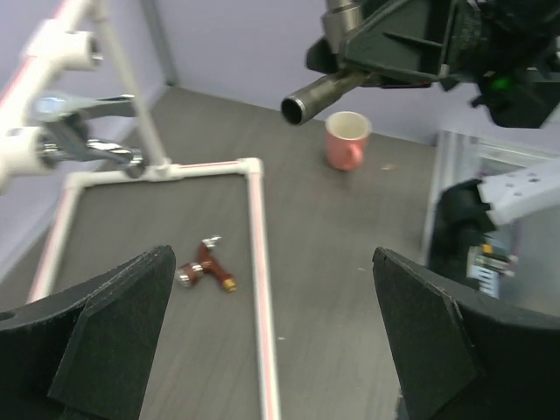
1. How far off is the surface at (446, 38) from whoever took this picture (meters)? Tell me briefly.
The range from the camera to the surface at (446, 38) is 0.241 m.
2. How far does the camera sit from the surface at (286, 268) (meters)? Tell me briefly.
Seen from the camera, the surface at (286, 268) lies at a depth of 0.615 m.
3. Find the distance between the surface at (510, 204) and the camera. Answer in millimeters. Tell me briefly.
The surface at (510, 204) appears at a camera distance of 484 mm.
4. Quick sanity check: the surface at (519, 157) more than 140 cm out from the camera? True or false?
false
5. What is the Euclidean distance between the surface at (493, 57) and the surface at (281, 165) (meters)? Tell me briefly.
The estimated distance from the surface at (281, 165) to the surface at (493, 57) is 0.485 m.
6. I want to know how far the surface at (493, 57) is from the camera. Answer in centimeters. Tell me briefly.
In camera coordinates, the surface at (493, 57) has a depth of 31.2 cm.
